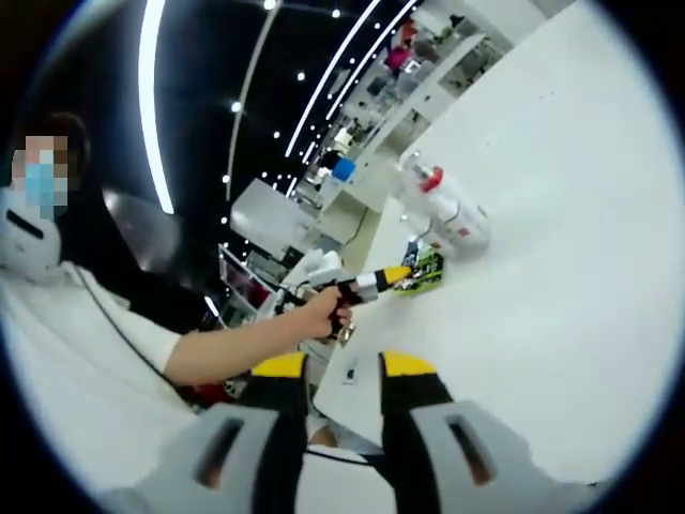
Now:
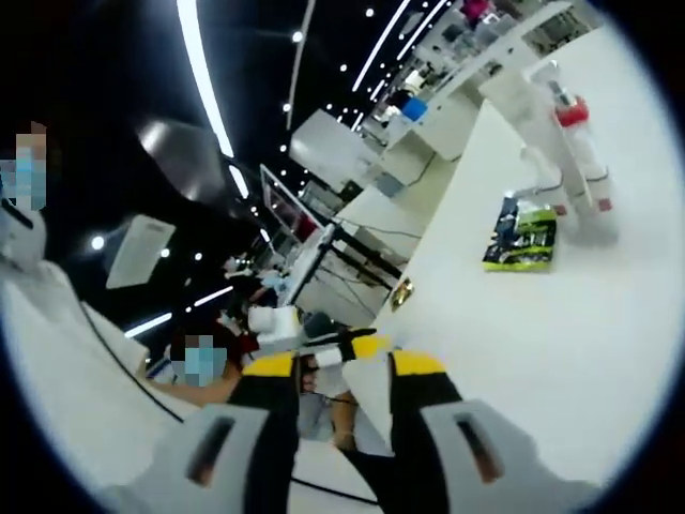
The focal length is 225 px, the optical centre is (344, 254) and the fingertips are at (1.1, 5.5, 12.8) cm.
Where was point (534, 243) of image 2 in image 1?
[429, 271]
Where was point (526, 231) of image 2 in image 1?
[424, 264]
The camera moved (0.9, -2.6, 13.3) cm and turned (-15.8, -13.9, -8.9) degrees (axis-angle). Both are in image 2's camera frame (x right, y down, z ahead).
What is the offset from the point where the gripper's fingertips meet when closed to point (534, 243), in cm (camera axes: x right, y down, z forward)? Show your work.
Match in image 1: (429, 271)
Lens distortion: too large to triangulate
Depth by eye: about 20.4 cm
Right of the camera: about 23.7 cm
Down from the camera: about -1.3 cm
Offset = (right, down, depth) - fingertips = (23.7, -1.3, 20.4) - (1.1, 5.5, 12.8) = (22.6, -6.8, 7.6) cm
Between the fingers? no
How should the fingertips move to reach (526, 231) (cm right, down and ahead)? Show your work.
Match in image 1: (424, 264)
Lens distortion: too large to triangulate
Depth by eye: about 22.7 cm
Right of the camera: about 24.4 cm
Down from the camera: about -3.0 cm
Offset = (right, down, depth) - fingertips = (24.4, -3.0, 22.7) - (1.1, 5.5, 12.8) = (23.3, -8.5, 9.9) cm
Between the fingers? no
